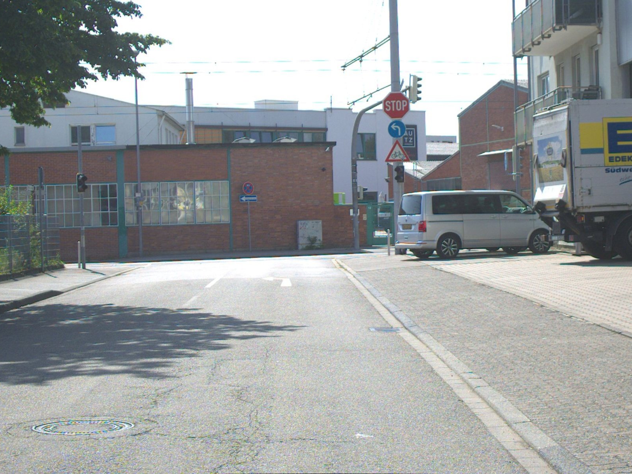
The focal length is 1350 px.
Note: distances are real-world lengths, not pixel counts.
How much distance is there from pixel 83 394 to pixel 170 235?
5178 centimetres

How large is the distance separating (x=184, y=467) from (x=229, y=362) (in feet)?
19.3

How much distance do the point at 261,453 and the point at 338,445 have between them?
551mm

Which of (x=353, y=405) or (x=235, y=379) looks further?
(x=235, y=379)

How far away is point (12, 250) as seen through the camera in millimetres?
33384

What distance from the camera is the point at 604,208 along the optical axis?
30.1 metres

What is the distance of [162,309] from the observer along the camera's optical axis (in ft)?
72.7

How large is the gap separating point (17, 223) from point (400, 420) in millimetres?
25812

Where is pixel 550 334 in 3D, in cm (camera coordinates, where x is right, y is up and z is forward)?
(270, -111, 1559)

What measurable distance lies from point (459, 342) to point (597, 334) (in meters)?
1.55

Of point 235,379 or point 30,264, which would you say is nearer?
point 235,379

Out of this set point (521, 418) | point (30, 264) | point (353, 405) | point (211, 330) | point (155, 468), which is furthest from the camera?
point (30, 264)

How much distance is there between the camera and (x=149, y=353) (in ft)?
48.7

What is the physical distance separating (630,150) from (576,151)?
1.19 meters

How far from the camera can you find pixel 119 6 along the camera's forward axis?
76.9ft

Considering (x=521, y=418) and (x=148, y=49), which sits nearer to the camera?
(x=521, y=418)

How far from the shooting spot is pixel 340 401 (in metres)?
10.9

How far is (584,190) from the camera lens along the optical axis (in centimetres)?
2993

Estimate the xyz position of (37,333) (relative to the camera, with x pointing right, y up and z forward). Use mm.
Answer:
(-3791, -1305, 18446)

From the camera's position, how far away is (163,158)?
62.8m

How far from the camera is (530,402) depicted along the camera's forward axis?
1059cm

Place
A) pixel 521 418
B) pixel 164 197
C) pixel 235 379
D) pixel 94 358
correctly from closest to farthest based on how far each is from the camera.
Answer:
pixel 521 418
pixel 235 379
pixel 94 358
pixel 164 197

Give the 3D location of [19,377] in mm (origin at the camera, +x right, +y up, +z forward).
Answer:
(-2830, -1324, 12903)
